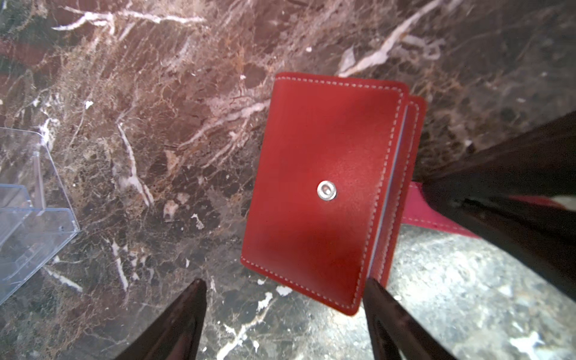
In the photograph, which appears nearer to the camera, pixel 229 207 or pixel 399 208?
pixel 399 208

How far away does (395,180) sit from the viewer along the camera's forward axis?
97 millimetres

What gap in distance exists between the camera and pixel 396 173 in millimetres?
97

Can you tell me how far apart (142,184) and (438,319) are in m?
0.213

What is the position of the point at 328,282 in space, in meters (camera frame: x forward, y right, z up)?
(0.099, 0.022, -0.049)

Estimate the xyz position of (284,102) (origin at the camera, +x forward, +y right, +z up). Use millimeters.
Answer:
(107, 1, 36)

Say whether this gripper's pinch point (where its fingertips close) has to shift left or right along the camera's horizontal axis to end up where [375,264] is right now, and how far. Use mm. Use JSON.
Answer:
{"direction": "right", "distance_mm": 46}

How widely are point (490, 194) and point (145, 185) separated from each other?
0.673 feet

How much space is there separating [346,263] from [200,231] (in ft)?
0.342

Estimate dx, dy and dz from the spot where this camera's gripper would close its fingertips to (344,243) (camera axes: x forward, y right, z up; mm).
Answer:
(1, 29, 20)

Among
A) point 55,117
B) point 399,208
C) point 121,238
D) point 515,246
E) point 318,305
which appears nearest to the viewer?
point 515,246

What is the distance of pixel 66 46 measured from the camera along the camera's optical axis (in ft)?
0.614

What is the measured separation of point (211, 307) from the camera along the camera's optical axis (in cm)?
14.5

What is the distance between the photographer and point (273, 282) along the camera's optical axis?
0.434 ft

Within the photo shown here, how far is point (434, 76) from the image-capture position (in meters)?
0.106

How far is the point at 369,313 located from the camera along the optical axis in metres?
0.088

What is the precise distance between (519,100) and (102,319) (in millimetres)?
322

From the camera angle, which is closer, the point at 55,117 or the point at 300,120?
the point at 300,120

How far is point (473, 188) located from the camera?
77 millimetres

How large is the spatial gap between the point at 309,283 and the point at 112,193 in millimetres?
177

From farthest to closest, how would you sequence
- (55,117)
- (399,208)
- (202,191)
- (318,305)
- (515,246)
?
(55,117)
(202,191)
(318,305)
(399,208)
(515,246)

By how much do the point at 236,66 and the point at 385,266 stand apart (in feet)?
0.477

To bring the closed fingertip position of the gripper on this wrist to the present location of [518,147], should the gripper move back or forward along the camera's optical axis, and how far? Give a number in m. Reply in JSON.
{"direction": "back", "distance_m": 0.030}

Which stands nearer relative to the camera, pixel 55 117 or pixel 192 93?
pixel 192 93

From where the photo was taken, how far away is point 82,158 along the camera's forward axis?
18.2cm

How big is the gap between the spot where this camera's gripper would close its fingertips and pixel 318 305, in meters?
0.044

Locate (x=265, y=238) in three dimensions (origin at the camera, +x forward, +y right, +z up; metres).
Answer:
(0.112, -0.010, -0.033)
